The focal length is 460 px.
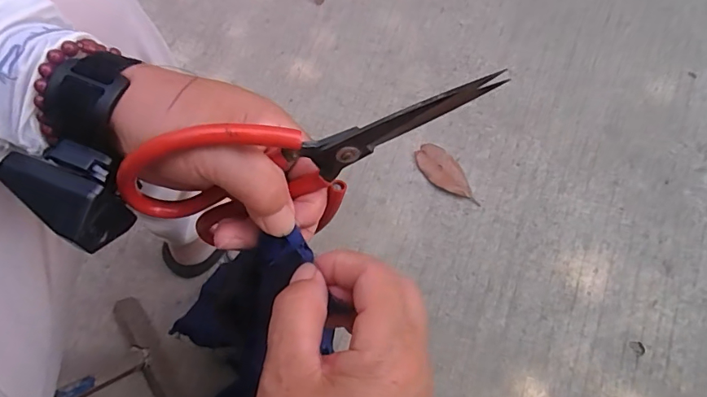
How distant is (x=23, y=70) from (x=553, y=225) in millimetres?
732

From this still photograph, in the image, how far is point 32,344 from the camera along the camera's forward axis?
369 millimetres

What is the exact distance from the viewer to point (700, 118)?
0.813 meters

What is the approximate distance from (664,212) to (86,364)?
0.958 metres

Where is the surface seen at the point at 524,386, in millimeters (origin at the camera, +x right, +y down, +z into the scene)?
(256, 280, 684)

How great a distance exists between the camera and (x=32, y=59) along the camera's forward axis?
22.1 cm

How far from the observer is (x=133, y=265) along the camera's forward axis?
76.1 cm

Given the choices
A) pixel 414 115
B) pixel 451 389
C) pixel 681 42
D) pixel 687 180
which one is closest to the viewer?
pixel 414 115

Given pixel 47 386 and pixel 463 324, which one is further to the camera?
pixel 463 324

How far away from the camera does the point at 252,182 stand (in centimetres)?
21.3

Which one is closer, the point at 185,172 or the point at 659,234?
the point at 185,172

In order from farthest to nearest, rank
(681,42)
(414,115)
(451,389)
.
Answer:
(681,42) > (451,389) > (414,115)

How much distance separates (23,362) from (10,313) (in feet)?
0.147

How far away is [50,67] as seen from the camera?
22.1cm

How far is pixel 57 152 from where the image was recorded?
23.4cm

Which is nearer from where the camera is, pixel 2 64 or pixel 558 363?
pixel 2 64

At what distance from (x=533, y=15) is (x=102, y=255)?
89.2 cm

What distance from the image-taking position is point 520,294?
2.372 ft

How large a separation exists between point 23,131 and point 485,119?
727mm

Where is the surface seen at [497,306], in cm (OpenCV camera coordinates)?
(22.6, 16.9, 72.0)

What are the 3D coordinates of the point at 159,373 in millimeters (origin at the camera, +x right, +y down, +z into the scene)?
(-289, 261, 683)

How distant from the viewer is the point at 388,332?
0.191 m

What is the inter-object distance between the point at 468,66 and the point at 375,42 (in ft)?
0.590
